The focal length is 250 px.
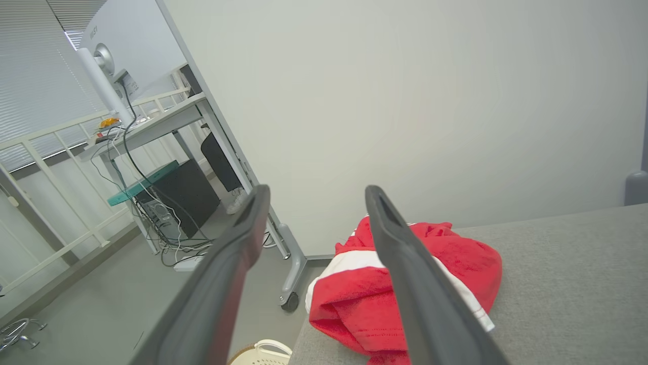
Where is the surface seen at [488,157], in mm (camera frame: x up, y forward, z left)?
(43, 594, -405)

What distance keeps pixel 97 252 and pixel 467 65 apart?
2535mm

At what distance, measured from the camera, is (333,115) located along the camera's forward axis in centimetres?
67.1

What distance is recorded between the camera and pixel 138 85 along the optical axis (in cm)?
93.5

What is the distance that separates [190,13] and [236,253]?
81.6cm

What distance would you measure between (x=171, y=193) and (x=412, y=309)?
5.608 feet

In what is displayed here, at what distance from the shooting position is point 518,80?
499mm

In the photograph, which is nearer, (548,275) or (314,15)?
(548,275)

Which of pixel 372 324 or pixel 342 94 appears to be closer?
pixel 372 324

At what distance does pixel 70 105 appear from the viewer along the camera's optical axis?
5.466 ft

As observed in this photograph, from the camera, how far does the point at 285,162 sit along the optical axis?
2.640 feet

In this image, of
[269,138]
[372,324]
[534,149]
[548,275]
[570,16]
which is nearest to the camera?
[372,324]

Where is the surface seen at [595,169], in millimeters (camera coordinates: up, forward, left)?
(14, 528, -621)

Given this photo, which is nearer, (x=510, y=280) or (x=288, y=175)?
(x=510, y=280)

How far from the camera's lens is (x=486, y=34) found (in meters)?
0.480

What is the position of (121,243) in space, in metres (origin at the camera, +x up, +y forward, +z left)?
(-0.536, 1.912, 1.594)

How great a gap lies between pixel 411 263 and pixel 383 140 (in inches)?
24.37

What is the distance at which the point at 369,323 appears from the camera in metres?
0.236

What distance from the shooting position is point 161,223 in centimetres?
157.1

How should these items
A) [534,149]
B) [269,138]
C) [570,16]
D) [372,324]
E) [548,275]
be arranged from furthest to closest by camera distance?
[269,138]
[534,149]
[570,16]
[548,275]
[372,324]

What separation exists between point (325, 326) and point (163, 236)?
1681 millimetres

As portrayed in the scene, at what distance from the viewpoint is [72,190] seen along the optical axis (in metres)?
1.675

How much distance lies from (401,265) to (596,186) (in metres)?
0.781
